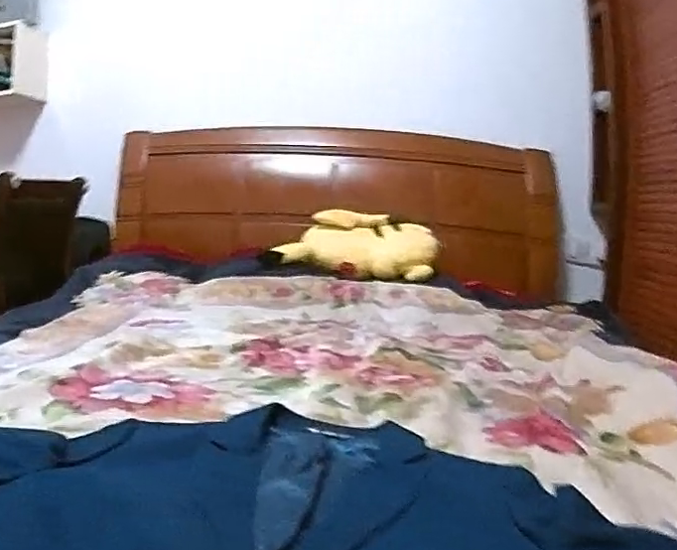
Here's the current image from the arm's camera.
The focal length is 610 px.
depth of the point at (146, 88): 6.7 ft
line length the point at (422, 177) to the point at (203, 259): 2.5 ft
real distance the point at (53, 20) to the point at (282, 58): 2.8 ft
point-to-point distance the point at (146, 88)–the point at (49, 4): 1.8 ft
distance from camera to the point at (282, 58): 6.7 ft
